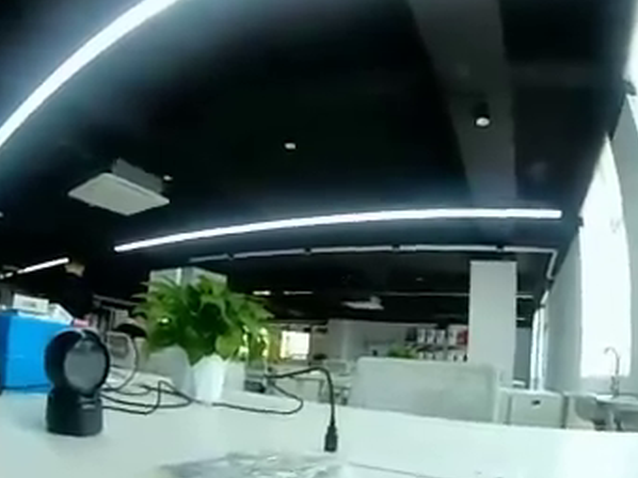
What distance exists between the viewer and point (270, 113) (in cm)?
309.7

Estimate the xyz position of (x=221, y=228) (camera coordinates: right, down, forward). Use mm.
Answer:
(-1186, -153, 4810)

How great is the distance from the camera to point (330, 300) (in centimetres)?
523.1

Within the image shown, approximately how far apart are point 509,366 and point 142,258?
5.299 metres

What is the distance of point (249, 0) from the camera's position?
81.62 inches

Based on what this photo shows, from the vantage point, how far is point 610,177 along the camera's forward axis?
2523mm

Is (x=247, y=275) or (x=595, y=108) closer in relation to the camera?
(x=595, y=108)

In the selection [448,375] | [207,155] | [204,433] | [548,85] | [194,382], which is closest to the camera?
[204,433]

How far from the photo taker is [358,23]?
219.9 centimetres

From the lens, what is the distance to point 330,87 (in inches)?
109.22

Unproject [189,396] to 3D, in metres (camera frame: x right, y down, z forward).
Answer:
(-0.329, 0.381, 0.905)

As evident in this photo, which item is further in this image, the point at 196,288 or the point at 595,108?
the point at 595,108

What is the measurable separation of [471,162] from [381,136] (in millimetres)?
832

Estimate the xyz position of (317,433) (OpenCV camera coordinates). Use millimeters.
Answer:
(-3, 326, 616)

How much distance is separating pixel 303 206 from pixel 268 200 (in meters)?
0.400

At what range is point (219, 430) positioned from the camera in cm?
56.2

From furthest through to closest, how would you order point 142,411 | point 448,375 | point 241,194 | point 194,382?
point 241,194 > point 448,375 > point 194,382 > point 142,411

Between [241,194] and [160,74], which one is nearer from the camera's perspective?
[160,74]

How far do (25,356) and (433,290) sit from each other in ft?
16.663

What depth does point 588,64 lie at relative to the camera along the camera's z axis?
2004 millimetres

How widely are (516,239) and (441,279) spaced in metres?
1.184

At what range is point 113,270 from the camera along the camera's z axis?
5.353 m

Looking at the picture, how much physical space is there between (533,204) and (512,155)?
35.24 inches
